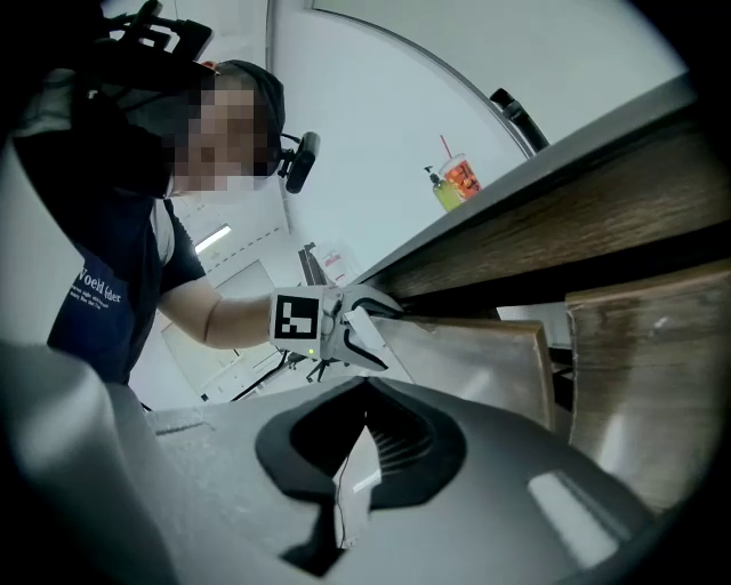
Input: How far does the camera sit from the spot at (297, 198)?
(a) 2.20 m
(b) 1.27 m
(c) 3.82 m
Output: a
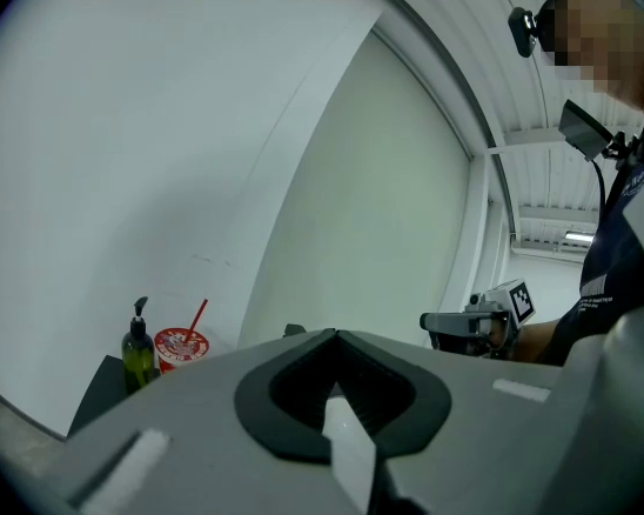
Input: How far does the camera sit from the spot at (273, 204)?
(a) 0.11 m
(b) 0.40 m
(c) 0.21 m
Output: b
